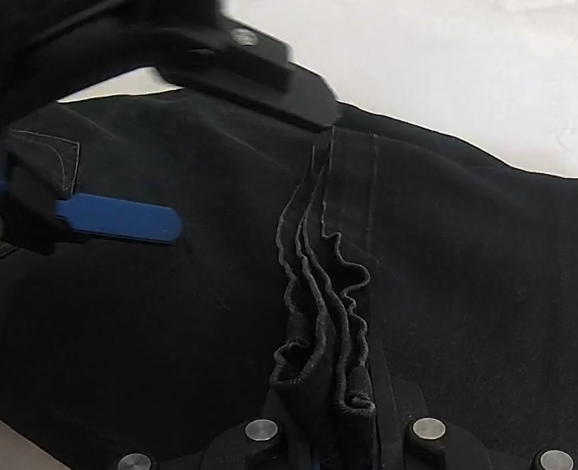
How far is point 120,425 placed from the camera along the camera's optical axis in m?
0.14

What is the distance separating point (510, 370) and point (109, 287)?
177 mm

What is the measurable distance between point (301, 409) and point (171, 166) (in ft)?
0.53

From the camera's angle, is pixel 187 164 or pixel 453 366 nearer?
pixel 453 366

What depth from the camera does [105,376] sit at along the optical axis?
0.505 feet

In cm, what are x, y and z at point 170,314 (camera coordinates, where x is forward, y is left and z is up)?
(16.9, 5.1, -3.3)

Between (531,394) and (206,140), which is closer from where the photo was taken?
(531,394)

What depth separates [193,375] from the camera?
0.15 m

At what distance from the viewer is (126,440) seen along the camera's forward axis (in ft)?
0.46

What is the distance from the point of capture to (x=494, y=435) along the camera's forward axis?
13.2 centimetres

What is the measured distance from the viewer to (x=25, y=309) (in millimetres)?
167

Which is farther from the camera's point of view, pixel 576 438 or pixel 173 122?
pixel 173 122

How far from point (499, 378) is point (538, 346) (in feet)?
0.08

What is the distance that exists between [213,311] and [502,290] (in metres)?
0.13

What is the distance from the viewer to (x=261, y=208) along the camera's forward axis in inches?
7.73

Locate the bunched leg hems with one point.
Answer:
(326, 339)

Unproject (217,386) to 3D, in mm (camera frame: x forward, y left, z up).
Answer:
(151, 29, -58)

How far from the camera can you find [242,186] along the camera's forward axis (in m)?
0.21
